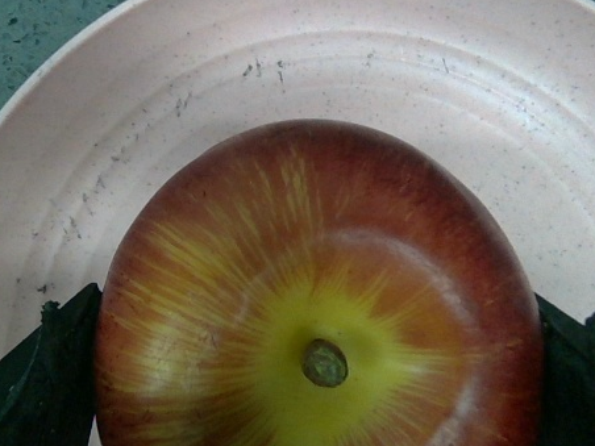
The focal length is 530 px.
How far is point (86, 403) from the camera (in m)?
0.085
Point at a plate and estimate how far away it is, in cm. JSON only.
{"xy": [458, 51], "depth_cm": 15.4}
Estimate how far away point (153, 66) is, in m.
0.143
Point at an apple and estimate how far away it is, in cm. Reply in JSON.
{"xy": [317, 344], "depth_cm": 7.4}
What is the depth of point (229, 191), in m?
0.079
